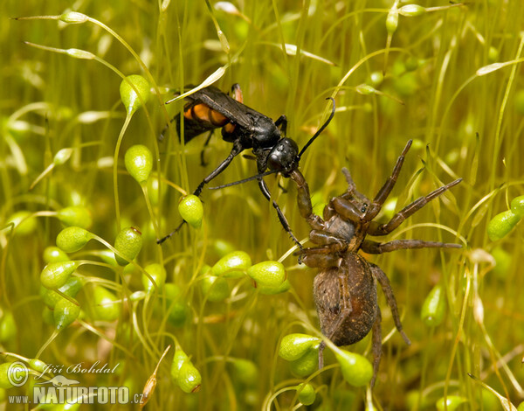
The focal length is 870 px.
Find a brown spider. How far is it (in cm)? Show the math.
Position in the image: (351, 268)
Edges: (372, 385), (410, 140)
Size in pixels = sqrt((410 - 372)**2 + (385 - 140)**2) = 248 px
True size ~ 1.8 cm
Depth = focal length * true size / size in pixels = 870 * 1.8 / 248 = 6.3 cm
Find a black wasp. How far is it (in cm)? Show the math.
Position in the image: (241, 136)
Edges: (185, 98), (290, 171)
Size in pixels = sqrt((290 - 185)**2 + (171 - 98)**2) = 128 px
True size ~ 1.0 cm
Depth = focal length * true size / size in pixels = 870 * 1.0 / 128 = 6.8 cm
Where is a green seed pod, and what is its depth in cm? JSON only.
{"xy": [296, 345], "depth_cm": 5.8}
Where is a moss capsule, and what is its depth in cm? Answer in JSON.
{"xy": [185, 372], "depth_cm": 5.7}
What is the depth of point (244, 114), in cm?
7.0
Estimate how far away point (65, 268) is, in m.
0.056
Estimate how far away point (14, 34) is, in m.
0.084
